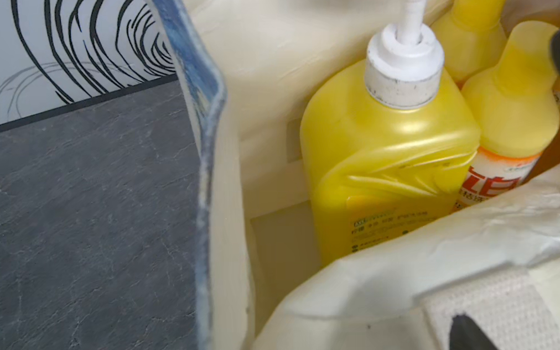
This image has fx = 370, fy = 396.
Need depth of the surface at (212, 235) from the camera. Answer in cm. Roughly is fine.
Depth: 8 cm.
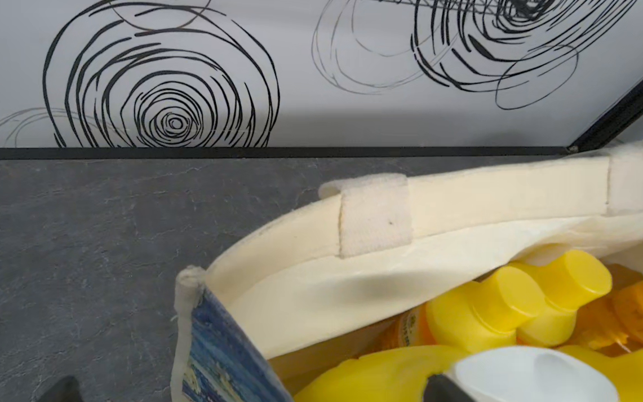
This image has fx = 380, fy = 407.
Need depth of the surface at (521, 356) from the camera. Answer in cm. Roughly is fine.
Depth: 15 cm.
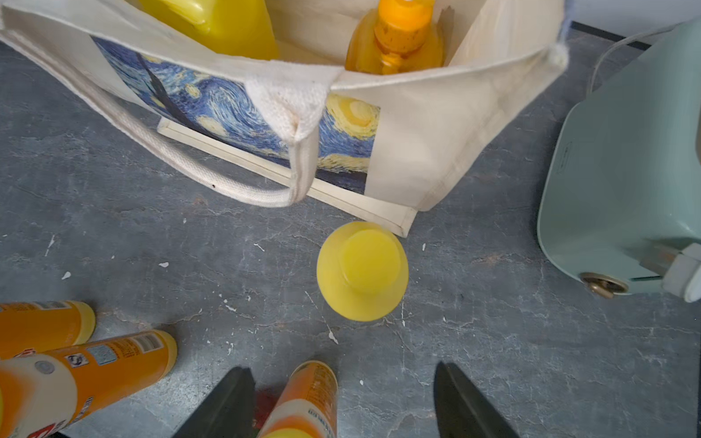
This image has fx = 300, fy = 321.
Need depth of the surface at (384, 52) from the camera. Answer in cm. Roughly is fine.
Depth: 20 cm.
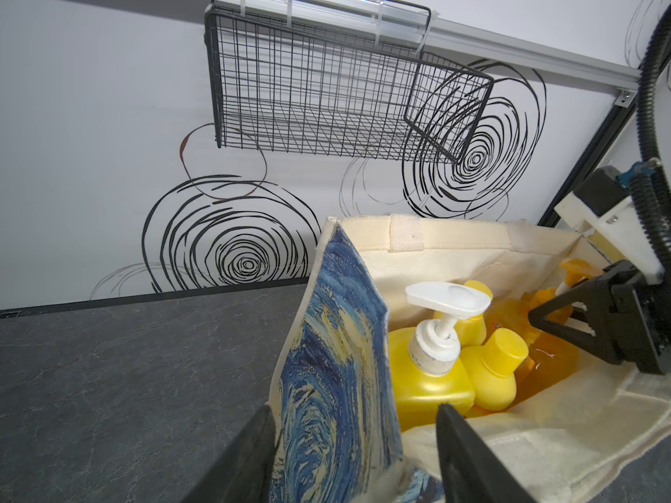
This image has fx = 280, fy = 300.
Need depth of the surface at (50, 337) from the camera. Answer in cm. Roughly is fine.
Depth: 43 cm.
